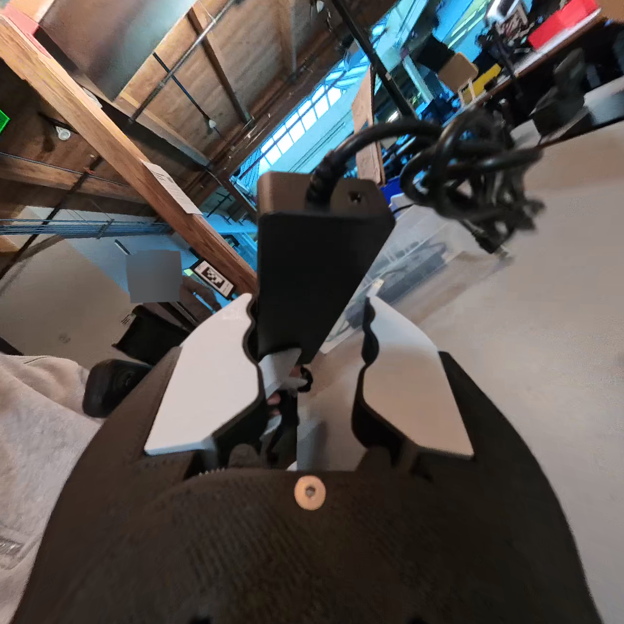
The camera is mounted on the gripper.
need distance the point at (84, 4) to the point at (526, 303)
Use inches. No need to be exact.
113 in
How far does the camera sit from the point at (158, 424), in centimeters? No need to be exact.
7 cm
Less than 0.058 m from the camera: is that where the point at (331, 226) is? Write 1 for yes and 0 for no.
0
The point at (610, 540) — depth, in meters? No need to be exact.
0.11 m
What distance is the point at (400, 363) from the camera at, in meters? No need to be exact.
0.09 m
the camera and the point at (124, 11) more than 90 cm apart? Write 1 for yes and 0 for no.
1
